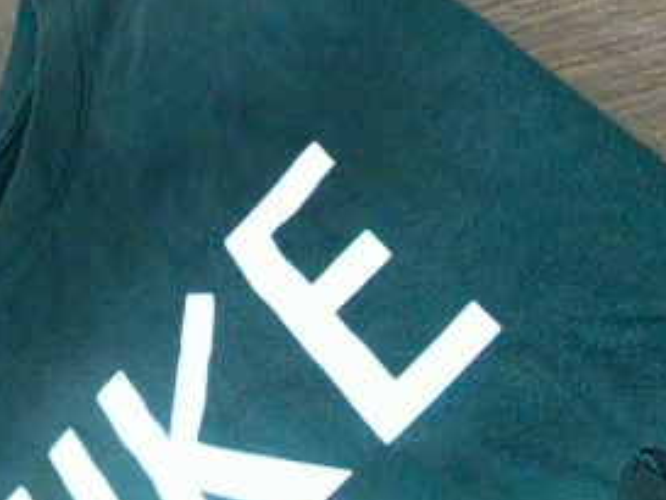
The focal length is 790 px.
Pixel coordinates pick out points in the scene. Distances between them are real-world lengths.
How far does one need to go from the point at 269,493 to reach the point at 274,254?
7.7 cm

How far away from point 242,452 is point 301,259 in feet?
0.217

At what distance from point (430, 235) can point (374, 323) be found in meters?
0.032

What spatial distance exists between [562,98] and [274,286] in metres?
0.107

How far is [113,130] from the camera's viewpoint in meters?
0.290

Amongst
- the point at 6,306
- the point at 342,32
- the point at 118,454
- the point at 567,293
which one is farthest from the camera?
the point at 6,306

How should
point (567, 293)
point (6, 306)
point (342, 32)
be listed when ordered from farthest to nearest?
1. point (6, 306)
2. point (342, 32)
3. point (567, 293)

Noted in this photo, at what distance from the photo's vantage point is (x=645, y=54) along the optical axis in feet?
0.771

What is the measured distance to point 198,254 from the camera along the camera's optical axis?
27.6 centimetres

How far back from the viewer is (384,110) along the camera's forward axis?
25.5 centimetres

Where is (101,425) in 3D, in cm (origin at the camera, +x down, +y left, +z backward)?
(6.4, 8.4, -28.4)

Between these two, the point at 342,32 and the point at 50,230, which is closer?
the point at 342,32

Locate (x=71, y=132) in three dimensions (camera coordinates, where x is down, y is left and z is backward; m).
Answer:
(-0.046, 0.102, -0.297)

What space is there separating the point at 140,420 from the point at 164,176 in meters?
0.087

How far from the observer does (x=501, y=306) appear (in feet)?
0.788

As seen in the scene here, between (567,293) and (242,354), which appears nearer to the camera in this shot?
(567,293)

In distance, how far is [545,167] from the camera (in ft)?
0.779

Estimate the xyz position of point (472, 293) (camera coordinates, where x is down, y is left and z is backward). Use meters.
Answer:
(0.013, -0.040, -0.244)

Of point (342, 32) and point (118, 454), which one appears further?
point (118, 454)

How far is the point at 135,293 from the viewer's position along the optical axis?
284 millimetres

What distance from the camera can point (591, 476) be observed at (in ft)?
0.745

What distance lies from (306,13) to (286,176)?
0.056 metres

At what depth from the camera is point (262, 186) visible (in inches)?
10.59
